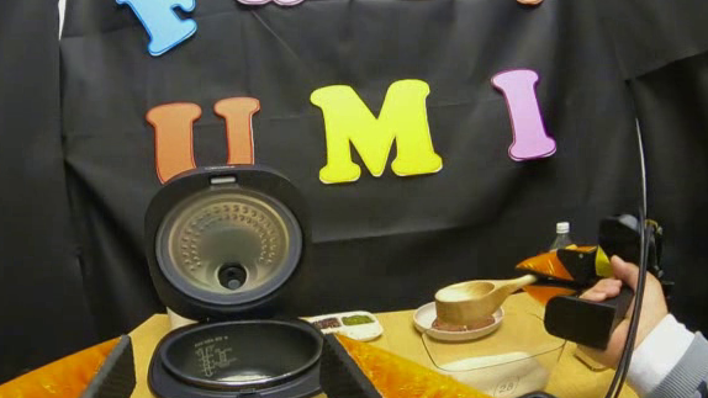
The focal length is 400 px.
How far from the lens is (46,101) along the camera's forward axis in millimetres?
806

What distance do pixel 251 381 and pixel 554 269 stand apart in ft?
1.148

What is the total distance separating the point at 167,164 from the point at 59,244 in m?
0.405

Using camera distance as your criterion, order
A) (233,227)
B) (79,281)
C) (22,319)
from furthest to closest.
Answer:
1. (79,281)
2. (22,319)
3. (233,227)

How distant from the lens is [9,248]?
686 mm

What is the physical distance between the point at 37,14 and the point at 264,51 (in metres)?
0.709

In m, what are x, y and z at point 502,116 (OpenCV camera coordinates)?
(0.454, -0.258, 1.092)

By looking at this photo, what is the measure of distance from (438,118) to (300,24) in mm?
502

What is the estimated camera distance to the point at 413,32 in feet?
3.526

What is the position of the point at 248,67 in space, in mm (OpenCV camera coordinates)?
(-282, -421, 1018)

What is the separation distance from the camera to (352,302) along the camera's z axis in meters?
1.065

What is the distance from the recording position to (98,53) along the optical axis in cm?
90.5

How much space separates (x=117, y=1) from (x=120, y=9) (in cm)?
3.2

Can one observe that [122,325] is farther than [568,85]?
No

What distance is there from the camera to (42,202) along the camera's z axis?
79.4 centimetres

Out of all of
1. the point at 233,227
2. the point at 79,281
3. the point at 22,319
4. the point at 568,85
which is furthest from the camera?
the point at 568,85

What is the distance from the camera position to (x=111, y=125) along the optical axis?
3.025 feet

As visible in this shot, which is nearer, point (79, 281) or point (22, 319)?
point (22, 319)

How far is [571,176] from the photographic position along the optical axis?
3.609 feet

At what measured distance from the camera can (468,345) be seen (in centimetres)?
72.6

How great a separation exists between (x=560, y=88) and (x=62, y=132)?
151.8 centimetres

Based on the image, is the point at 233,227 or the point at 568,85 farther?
the point at 568,85

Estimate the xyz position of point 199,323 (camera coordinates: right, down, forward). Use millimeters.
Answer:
(-209, 208, 507)
